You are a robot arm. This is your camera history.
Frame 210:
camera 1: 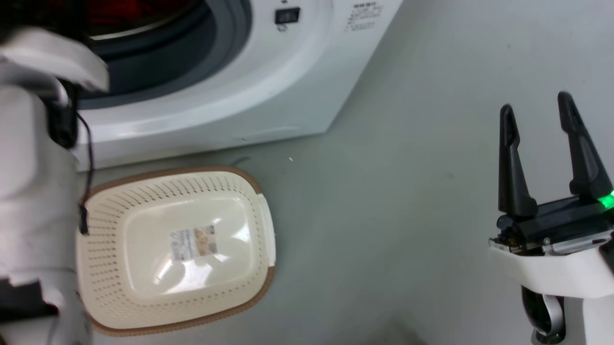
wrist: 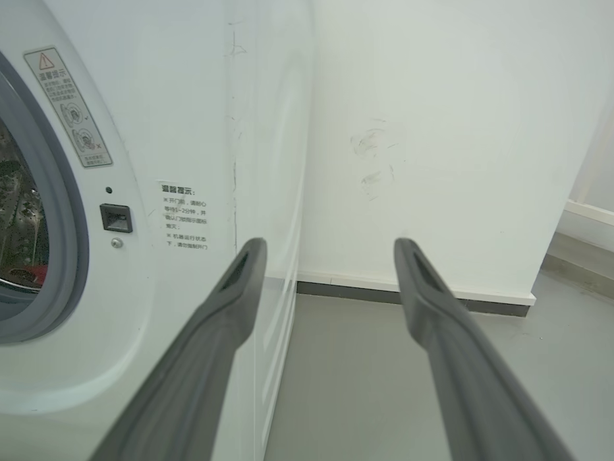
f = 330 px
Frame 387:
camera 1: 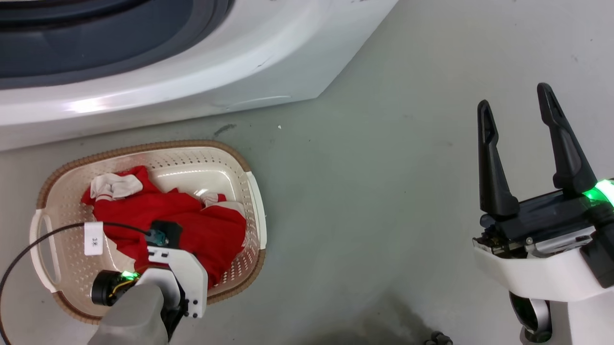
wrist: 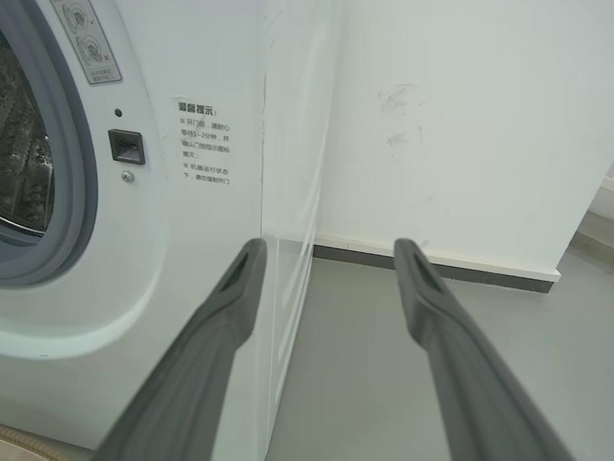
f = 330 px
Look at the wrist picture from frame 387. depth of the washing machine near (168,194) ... 22 cm.
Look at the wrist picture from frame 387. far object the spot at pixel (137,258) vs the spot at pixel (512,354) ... The spot at pixel (512,354).
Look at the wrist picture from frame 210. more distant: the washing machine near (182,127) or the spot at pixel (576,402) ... The spot at pixel (576,402).
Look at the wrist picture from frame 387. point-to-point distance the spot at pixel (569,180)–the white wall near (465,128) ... 29 cm.
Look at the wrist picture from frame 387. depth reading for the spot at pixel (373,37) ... 68 cm.
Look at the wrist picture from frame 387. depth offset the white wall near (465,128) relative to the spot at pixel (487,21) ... 11 cm.
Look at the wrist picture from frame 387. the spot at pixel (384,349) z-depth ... 70 cm.
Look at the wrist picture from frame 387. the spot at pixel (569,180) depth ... 74 cm.
